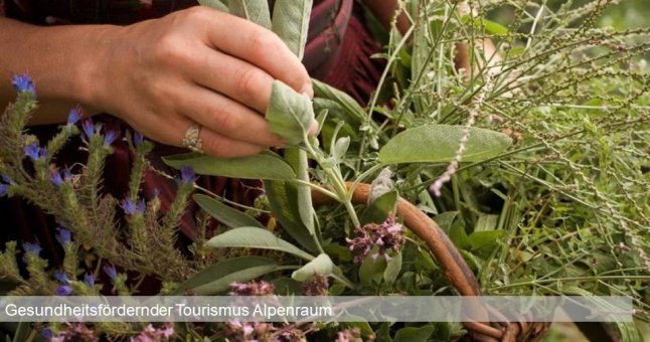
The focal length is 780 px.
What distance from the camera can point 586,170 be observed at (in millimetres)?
769

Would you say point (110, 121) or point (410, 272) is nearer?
point (410, 272)

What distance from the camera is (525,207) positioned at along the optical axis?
82 cm

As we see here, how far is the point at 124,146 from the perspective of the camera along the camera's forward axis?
32.6 inches

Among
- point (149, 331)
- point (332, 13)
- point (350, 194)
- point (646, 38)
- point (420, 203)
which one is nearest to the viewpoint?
point (149, 331)

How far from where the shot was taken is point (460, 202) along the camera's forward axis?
81 cm

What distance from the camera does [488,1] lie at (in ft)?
2.51

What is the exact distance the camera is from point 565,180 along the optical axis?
2.66ft

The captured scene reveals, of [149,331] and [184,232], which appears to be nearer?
[149,331]

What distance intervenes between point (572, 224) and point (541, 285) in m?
0.12

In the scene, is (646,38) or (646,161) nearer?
(646,161)

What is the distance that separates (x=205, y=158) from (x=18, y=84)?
0.49 feet

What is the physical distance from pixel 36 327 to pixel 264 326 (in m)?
0.21

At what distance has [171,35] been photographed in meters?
0.58

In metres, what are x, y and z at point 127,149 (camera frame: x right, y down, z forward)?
(-0.21, -0.02, 0.83)

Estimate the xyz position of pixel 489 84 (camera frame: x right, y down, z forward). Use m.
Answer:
(0.14, -0.07, 0.66)

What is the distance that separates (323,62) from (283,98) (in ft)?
1.54

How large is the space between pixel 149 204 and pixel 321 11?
0.40 metres

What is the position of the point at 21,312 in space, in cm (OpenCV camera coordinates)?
(-24, 11, 61)

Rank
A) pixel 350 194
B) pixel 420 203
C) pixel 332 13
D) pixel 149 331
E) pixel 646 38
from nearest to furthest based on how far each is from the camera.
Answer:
pixel 149 331 < pixel 350 194 < pixel 420 203 < pixel 332 13 < pixel 646 38

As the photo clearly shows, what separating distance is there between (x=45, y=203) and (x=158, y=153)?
0.23 meters

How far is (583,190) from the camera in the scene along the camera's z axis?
2.28 ft

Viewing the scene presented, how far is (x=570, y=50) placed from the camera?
29.5 inches
